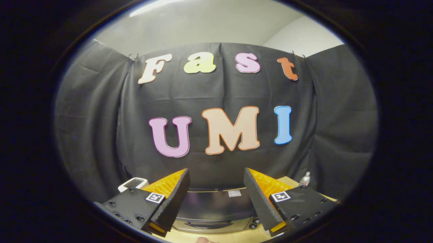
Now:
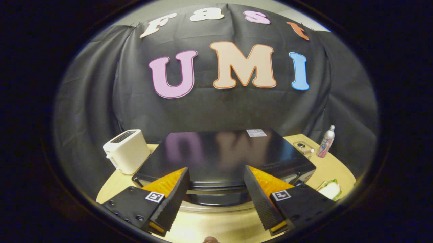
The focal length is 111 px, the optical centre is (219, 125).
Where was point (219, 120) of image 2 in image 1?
[211, 176]
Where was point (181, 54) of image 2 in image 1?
[177, 119]
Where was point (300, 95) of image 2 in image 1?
[283, 147]
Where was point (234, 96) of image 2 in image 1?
[223, 158]
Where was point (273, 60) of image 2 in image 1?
[258, 121]
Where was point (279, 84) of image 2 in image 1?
[263, 143]
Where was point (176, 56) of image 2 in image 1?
[173, 121]
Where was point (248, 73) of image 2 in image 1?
[235, 139]
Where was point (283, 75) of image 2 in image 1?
[266, 132]
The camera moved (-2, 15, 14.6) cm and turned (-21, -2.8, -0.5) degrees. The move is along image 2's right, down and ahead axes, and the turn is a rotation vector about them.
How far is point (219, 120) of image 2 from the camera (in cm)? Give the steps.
Same point in image 1: (211, 176)
Lens distortion: too large to triangulate
Depth ≈ 58.5 cm
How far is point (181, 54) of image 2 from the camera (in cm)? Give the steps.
Same point in image 1: (177, 119)
Lens distortion: too large to triangulate
Depth ≈ 43.0 cm
